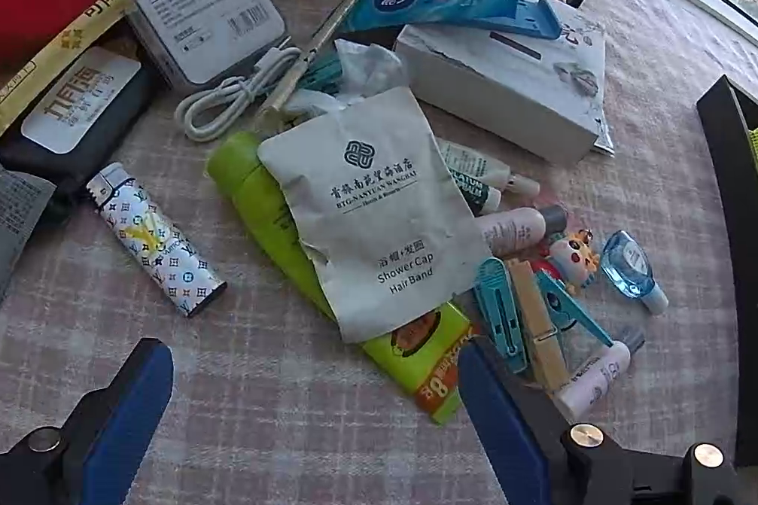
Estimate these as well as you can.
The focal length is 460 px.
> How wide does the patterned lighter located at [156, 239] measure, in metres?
0.023 m.
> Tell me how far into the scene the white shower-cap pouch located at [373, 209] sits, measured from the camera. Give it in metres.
0.186 m.
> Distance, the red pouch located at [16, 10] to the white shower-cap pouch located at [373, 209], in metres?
0.224 m.
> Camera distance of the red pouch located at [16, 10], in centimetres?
20.1 cm.
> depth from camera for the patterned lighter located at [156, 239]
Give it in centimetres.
18.9 cm.
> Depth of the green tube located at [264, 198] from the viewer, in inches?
7.5 in.
